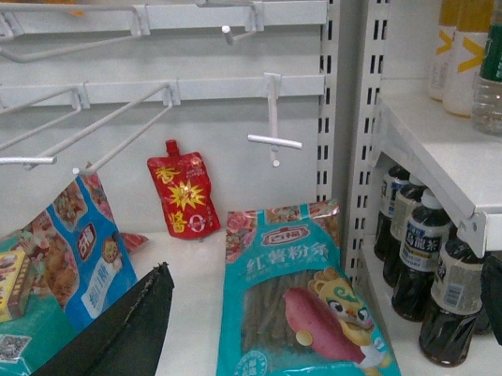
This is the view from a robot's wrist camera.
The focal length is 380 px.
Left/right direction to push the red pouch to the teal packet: right.
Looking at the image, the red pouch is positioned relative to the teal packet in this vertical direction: up.
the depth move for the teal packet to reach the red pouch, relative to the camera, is farther
